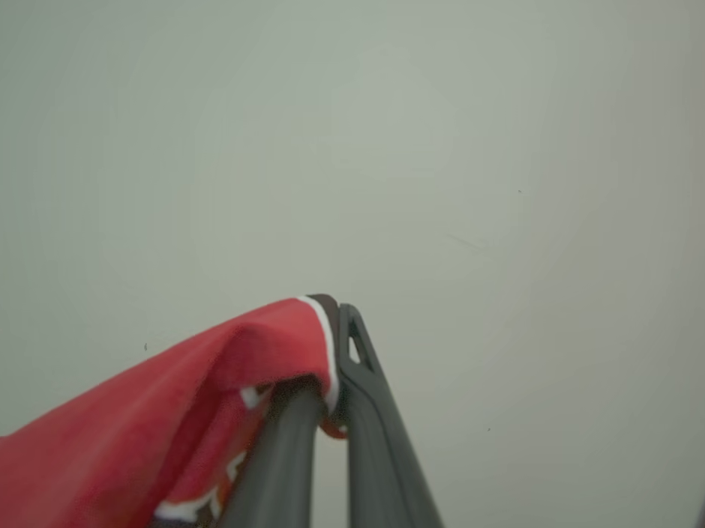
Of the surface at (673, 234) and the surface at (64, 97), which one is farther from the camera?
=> The surface at (673, 234).
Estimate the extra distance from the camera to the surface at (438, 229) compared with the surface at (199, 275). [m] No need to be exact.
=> 0.08m.
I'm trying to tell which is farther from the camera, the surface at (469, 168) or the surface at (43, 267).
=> The surface at (469, 168).
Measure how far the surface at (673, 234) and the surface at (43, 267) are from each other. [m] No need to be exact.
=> 0.80m.
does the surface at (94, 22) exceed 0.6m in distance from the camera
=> No.
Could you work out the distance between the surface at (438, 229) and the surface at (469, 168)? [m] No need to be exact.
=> 0.09m.
